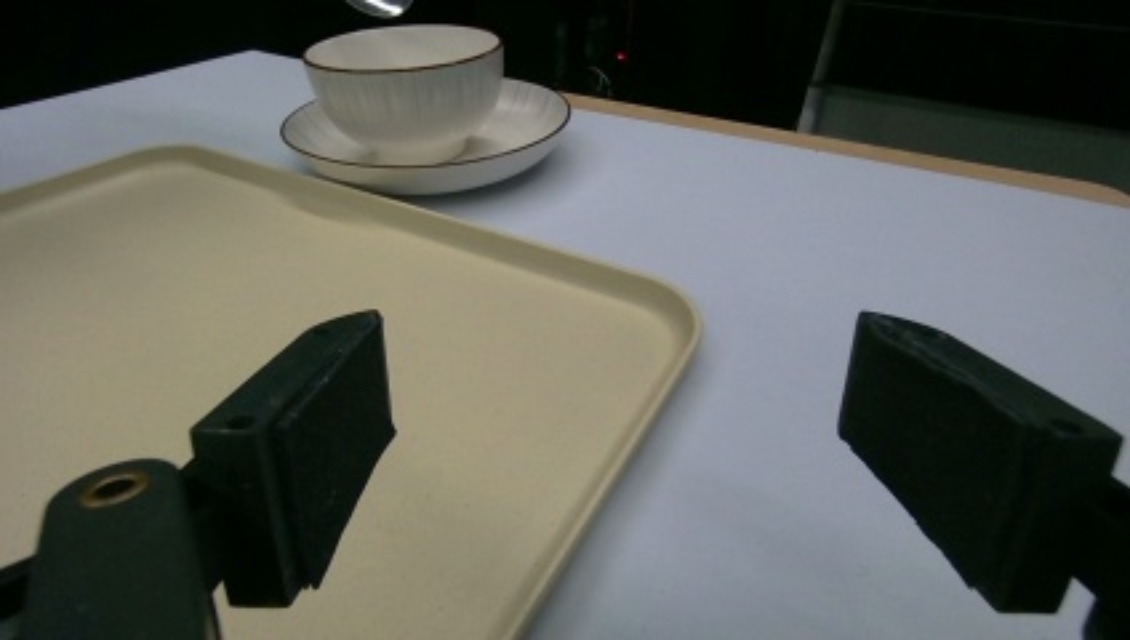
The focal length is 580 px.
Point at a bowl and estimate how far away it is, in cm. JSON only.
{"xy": [406, 81], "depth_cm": 29.4}
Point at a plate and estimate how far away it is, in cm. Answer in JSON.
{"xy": [507, 156], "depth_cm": 30.8}
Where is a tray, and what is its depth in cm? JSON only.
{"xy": [182, 252], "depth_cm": 28.4}
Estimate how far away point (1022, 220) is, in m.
0.31
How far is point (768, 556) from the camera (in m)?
0.16
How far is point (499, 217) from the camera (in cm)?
31.3
